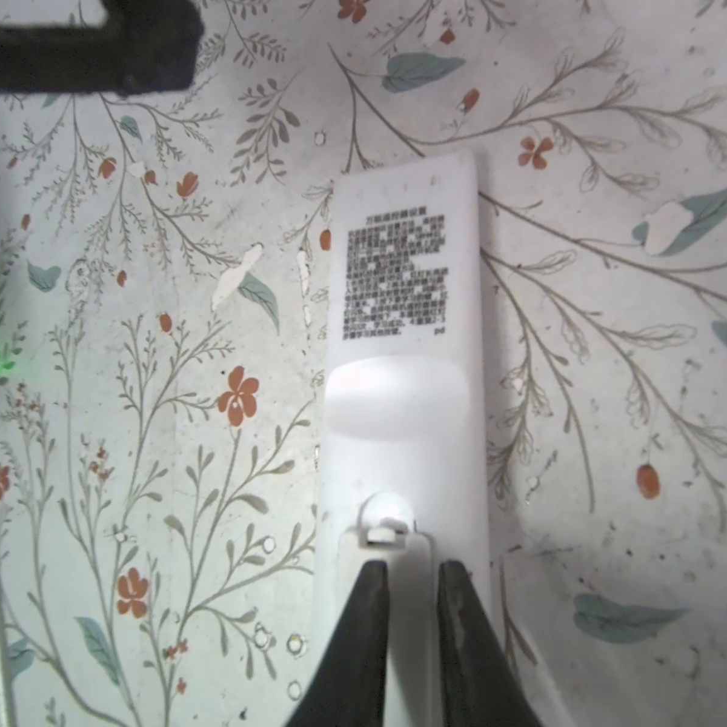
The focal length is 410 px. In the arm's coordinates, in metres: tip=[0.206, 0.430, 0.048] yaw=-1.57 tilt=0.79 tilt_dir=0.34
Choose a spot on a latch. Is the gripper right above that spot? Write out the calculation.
Latch: pixel (386, 534)
Going straight down, the gripper lands at: (416, 579)
Offset right in the picture ≈ -0.008 m
Offset up in the picture ≈ 0.009 m
Picture right, in the arm's axes = (cos(yaw), sin(yaw)) = (cos(-1.57), sin(-1.57)) = (0.001, -1.000)
Picture up, in the arm's axes = (-sin(yaw), cos(yaw)) = (1.000, 0.001)
Move = offset right × picture right + offset up × picture up = -0.008 × (0.001, -1.000) + 0.009 × (1.000, 0.001) = (0.009, 0.008) m
Goal = tip + move = (0.206, 0.430) + (0.009, 0.008) = (0.215, 0.438) m
Distance to move = √(0.009² + 0.008²) = 0.012 m
Lined up (within 0.02 m)? 0.012 < 0.02, so yes
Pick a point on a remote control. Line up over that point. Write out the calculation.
Remote control: pixel (404, 404)
Going straight down, the gripper lands at: (416, 579)
Offset right in the picture ≈ -0.003 m
Offset up in the picture ≈ 0.040 m
Picture right, in the arm's axes = (cos(yaw), sin(yaw)) = (cos(-1.57), sin(-1.57)) = (0.001, -1.000)
Picture up, in the arm's axes = (-sin(yaw), cos(yaw)) = (1.000, 0.001)
Move = offset right × picture right + offset up × picture up = -0.003 × (0.001, -1.000) + 0.040 × (1.000, 0.001) = (0.040, 0.003) m
Goal = tip + move = (0.206, 0.430) + (0.040, 0.003) = (0.246, 0.433) m
Distance to move = √(0.040² + 0.003²) = 0.040 m
Lined up already (within 0.02 m)? 0.040 ≥ 0.02, so no
